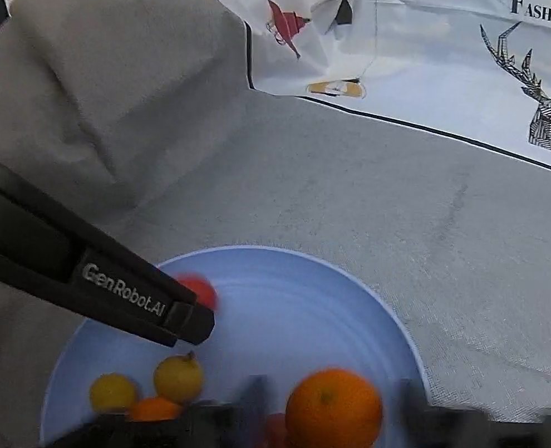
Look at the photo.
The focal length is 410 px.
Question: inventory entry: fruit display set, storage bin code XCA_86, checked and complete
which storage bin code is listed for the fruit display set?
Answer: XCA_86

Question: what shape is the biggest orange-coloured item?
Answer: round

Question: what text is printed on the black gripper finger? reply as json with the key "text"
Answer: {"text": "GenRobot.AI"}

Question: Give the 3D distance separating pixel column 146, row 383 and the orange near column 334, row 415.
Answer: 5.2 in

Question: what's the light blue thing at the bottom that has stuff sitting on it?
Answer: a plate

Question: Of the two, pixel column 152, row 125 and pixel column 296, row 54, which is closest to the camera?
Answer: pixel column 152, row 125

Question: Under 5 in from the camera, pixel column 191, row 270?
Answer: no

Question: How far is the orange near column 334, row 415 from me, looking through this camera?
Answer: 4.6 in

